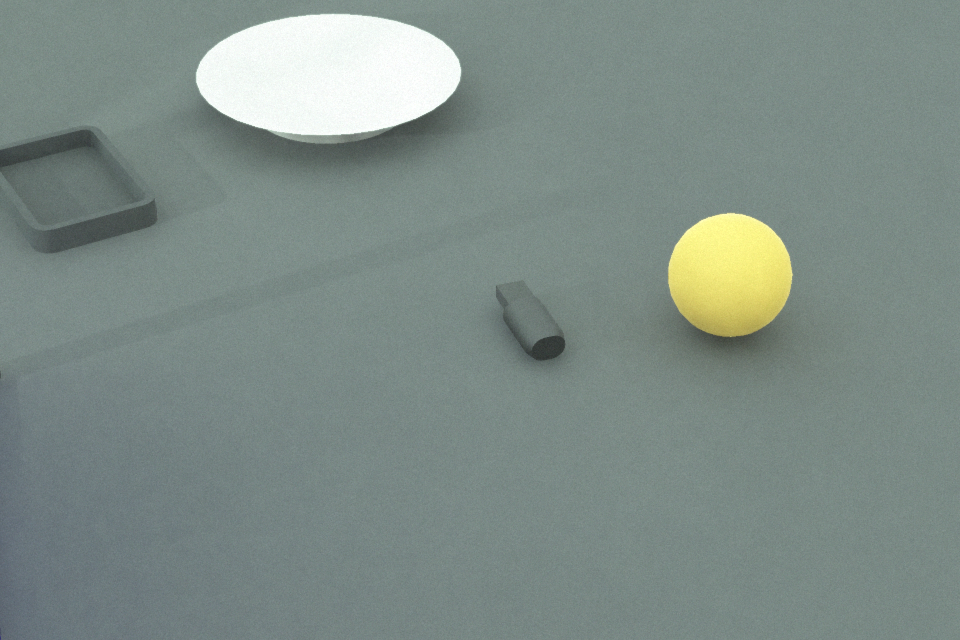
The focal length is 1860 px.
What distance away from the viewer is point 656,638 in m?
0.675

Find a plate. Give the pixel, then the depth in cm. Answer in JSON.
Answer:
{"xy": [328, 76], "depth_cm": 102.9}

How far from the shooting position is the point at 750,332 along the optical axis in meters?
0.820

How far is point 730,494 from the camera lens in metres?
0.742

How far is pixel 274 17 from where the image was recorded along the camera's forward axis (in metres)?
1.100

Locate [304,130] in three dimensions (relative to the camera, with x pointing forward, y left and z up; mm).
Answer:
(978, 92, 100)

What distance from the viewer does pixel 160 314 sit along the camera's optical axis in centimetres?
84.3

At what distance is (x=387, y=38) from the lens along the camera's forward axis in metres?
1.043

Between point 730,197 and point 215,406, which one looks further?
point 730,197

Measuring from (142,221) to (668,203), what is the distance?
25.9 cm

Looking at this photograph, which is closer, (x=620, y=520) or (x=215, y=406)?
(x=620, y=520)

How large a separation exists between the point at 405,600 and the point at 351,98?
0.391 m

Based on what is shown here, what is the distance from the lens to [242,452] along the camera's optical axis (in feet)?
2.497

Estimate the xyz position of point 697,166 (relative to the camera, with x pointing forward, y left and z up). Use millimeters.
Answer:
(959, -112, 79)

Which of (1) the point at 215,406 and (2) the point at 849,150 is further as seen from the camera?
(2) the point at 849,150

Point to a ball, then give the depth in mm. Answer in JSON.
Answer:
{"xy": [730, 275], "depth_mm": 797}

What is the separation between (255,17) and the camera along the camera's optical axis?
1.099 metres

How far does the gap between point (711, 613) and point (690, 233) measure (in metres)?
0.196

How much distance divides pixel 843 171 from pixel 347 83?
27.3 cm
